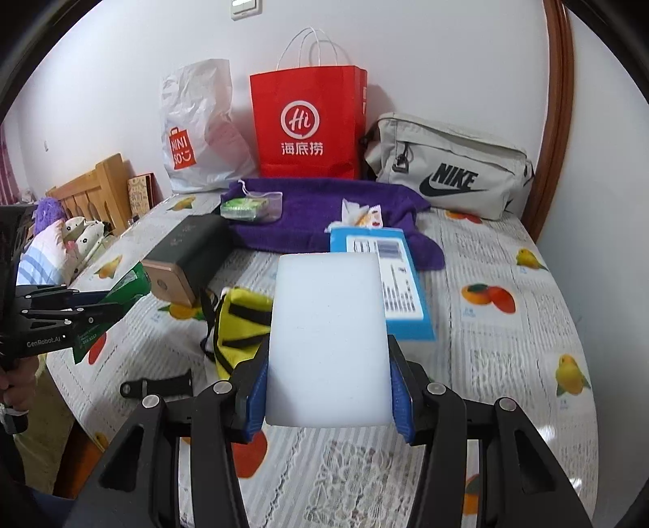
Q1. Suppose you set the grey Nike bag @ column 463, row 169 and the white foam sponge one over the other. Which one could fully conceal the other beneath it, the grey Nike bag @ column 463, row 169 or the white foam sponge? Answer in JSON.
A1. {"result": "the grey Nike bag"}

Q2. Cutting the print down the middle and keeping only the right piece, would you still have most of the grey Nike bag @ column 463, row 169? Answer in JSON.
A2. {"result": "yes"}

